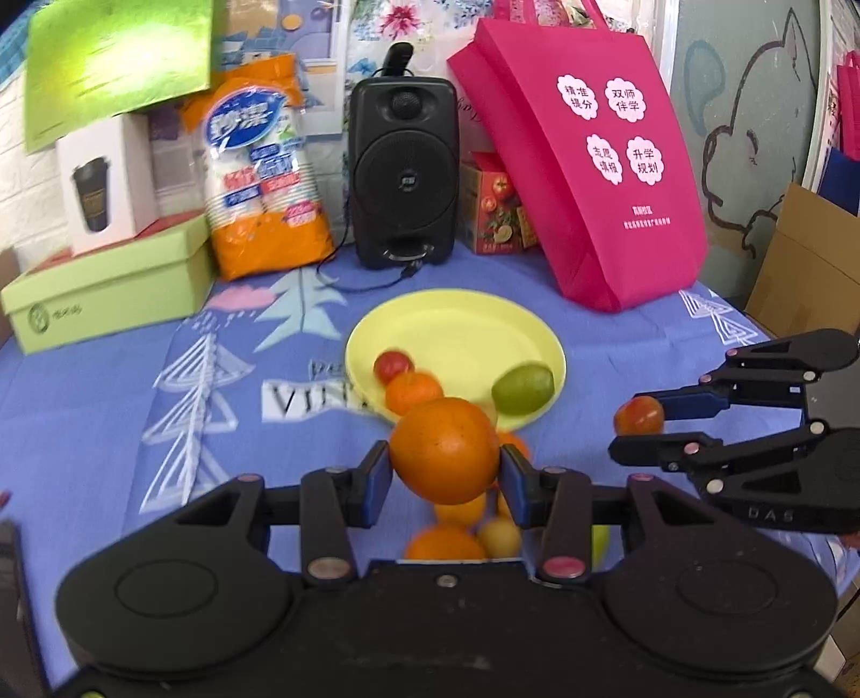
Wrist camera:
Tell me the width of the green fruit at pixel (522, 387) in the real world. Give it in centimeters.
4.8 cm
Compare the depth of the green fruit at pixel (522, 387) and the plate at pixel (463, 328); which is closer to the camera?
the green fruit
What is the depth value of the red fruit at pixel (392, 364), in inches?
11.9 in
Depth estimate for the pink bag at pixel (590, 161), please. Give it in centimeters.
41.6 cm
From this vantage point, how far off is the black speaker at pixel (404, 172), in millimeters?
408 mm
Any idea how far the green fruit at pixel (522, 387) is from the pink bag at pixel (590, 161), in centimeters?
31.2 cm
